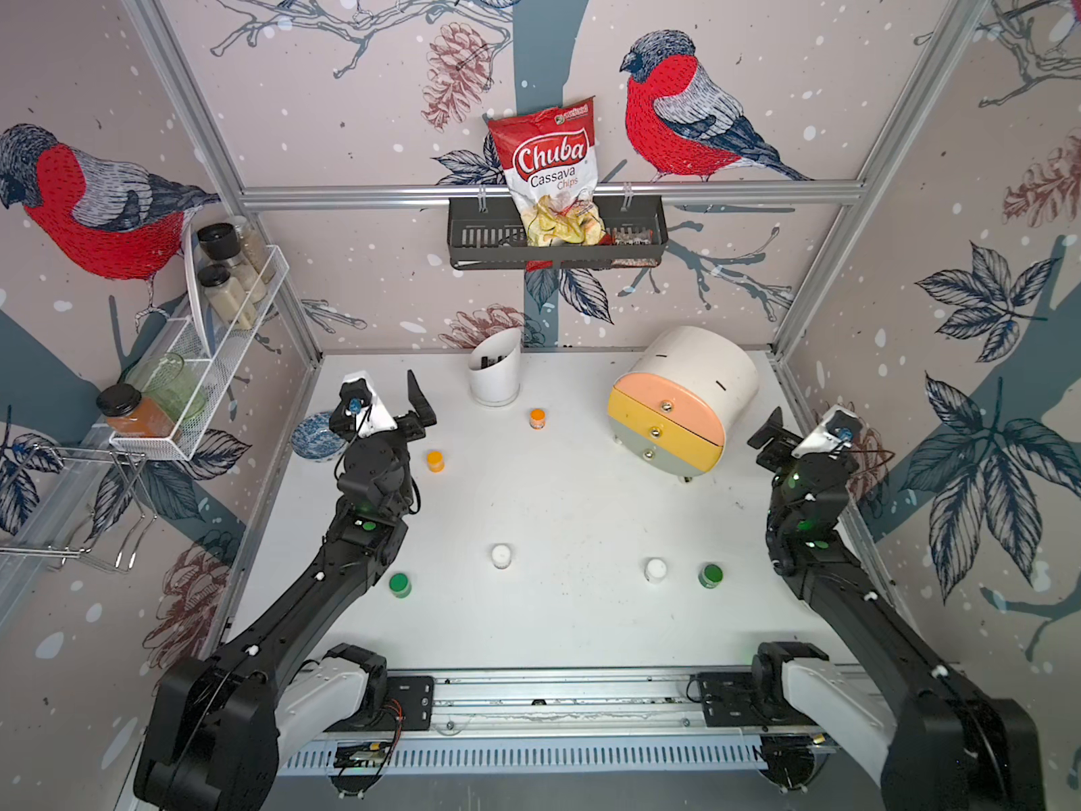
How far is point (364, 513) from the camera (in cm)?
62.2
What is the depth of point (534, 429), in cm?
107.9
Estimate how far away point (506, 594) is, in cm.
86.4
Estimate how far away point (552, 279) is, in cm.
114.1
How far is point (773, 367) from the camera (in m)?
1.21
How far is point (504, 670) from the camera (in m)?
0.79
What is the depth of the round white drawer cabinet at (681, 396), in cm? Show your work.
True size ≈ 29.3 cm
Opposite edges: (647, 465), (715, 327)
Size in pixels = √((715 - 647)² + (465 - 327)²) = 154 px
Focal length ≈ 490 px
Depth = focal length · true size / size in pixels = 490 · 29.3 / 154 = 93.2 cm
